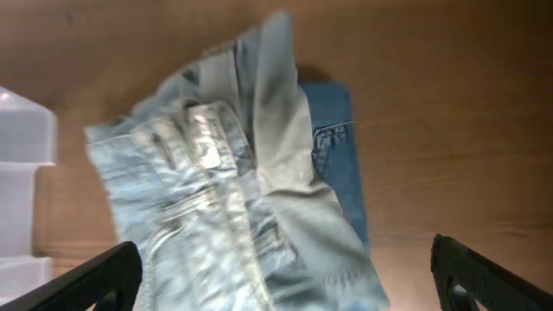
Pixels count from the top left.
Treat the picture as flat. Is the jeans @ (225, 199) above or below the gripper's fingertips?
Above
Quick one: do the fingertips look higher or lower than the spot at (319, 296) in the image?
Higher
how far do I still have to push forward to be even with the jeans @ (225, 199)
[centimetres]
11.3 centimetres
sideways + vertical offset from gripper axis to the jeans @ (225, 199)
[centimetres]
Left 3.8 centimetres and down 5.2 centimetres
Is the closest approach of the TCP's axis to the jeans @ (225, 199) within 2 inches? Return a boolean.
False
